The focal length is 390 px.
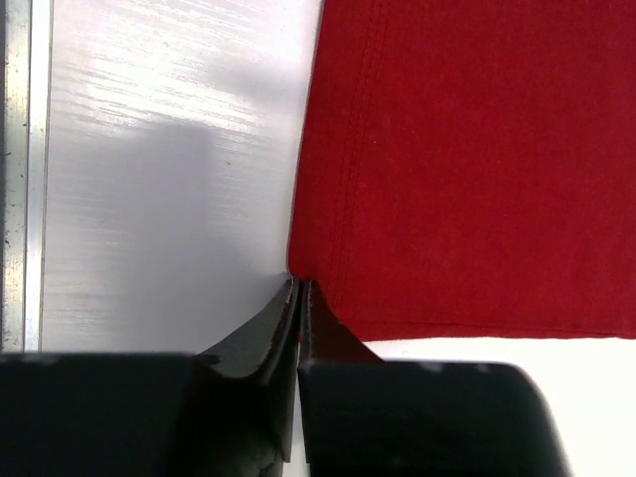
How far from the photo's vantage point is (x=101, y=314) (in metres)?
0.131

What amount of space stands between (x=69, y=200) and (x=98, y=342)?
0.049 metres

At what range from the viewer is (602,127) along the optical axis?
0.608ft

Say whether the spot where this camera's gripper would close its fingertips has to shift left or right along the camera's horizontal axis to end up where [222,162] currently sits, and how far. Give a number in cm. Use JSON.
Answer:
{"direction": "left", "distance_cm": 2.6}

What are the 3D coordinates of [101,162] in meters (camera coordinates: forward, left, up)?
(0.121, 0.067, 0.025)

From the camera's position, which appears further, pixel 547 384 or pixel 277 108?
pixel 547 384

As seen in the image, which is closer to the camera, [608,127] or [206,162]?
[206,162]

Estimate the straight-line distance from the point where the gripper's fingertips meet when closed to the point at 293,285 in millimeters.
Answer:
17

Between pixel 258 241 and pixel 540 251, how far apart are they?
0.138 meters

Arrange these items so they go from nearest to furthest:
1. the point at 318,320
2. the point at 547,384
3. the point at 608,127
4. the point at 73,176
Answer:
the point at 318,320, the point at 73,176, the point at 608,127, the point at 547,384

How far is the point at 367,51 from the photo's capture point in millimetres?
140

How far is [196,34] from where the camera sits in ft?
0.400

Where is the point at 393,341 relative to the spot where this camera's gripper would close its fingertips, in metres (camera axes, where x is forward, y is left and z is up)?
(0.022, -0.040, -0.027)

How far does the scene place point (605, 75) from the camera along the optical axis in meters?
0.179

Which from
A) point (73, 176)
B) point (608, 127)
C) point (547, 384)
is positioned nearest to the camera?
point (73, 176)

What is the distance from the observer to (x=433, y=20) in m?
0.145

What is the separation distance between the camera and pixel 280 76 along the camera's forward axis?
0.436 feet

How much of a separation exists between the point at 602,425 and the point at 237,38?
0.292 metres

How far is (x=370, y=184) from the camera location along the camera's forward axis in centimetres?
15.1

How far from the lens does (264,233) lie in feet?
0.470

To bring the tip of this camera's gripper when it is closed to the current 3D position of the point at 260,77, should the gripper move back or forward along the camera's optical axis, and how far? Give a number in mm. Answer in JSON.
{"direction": "back", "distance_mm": 18}

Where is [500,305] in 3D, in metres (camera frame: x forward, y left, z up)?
(0.186, -0.089, -0.031)

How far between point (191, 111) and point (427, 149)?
0.299ft

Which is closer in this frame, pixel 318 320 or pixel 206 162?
pixel 318 320

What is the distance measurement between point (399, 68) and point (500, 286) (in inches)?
4.35

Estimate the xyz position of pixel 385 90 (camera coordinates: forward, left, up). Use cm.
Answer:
(14.5, -2.6, 5.6)

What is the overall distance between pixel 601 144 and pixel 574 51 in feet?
0.156
